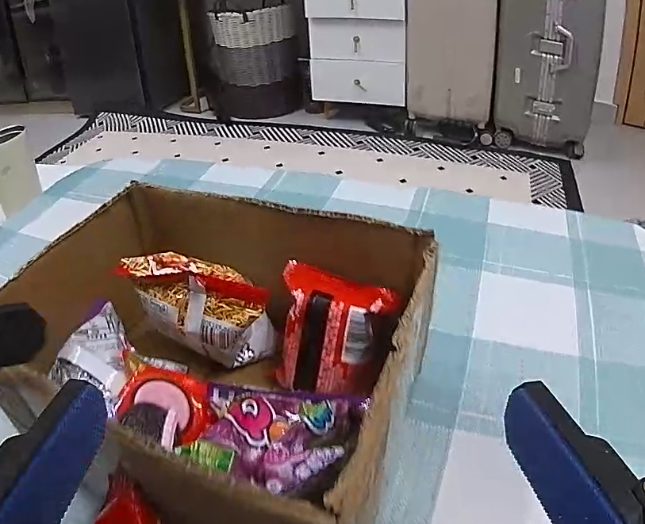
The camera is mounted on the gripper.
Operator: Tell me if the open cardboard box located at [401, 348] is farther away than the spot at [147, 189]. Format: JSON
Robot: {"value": false}
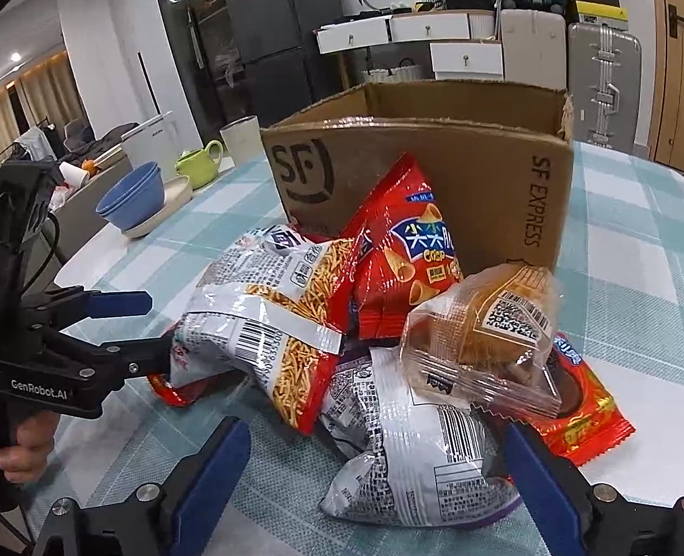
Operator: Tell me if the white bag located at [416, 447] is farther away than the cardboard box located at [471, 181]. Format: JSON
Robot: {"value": false}
